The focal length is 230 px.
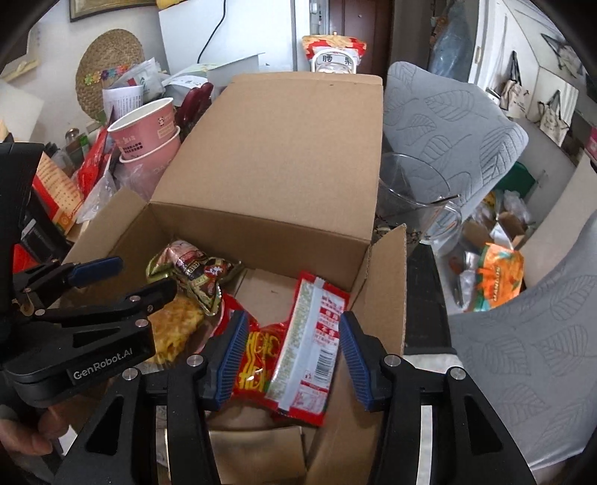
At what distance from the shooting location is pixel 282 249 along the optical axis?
8.28 inches

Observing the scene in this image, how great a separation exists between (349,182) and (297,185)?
45 millimetres

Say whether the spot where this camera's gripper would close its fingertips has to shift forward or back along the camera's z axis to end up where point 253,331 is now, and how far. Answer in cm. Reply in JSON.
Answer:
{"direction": "forward", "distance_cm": 5.4}

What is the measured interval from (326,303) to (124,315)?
16.9 cm

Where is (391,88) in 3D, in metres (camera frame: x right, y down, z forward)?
(0.248, -0.424, 0.432)

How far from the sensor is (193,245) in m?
0.25

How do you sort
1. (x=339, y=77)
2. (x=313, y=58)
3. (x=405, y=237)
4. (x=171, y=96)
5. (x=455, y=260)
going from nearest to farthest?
(x=405, y=237)
(x=339, y=77)
(x=171, y=96)
(x=313, y=58)
(x=455, y=260)

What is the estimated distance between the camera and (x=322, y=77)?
0.24 meters

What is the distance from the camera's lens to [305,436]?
14.5cm

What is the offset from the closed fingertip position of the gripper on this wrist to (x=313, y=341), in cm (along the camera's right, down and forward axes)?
(1.5, 3.6, 5.4)

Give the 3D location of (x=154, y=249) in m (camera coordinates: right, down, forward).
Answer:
(-0.164, -0.006, 0.235)

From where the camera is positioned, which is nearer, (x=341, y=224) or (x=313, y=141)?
(x=341, y=224)

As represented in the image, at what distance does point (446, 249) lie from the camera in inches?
44.33

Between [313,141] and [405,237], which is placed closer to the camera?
[405,237]

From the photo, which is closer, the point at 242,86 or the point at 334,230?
the point at 334,230

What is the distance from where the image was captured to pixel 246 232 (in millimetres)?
207

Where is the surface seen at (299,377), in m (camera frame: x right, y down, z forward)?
(0.004, 0.094, 0.159)

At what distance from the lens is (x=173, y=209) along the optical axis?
0.21 m

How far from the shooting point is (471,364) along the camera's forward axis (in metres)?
0.33

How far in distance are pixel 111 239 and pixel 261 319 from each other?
175 millimetres

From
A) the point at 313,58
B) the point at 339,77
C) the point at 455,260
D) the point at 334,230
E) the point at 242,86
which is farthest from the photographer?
the point at 455,260

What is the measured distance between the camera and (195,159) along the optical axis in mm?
220

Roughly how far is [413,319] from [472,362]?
30.9 centimetres

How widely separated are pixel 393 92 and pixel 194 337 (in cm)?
64.8

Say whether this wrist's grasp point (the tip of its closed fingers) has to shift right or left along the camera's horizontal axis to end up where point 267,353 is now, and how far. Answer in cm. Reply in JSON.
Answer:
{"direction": "left", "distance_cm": 2.2}

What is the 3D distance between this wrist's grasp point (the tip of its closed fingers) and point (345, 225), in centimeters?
8.5

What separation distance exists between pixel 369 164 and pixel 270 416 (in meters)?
0.24
